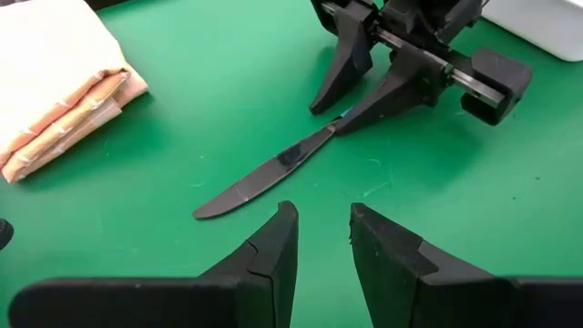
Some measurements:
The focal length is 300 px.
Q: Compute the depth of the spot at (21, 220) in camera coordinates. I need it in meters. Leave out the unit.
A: 0.201
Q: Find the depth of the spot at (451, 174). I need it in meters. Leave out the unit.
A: 0.212
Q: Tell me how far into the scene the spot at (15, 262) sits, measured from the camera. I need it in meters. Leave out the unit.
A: 0.186
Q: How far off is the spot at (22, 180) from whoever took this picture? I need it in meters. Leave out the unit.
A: 0.219
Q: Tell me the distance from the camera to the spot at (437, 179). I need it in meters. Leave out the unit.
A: 0.210
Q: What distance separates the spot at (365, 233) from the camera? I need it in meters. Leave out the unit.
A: 0.085
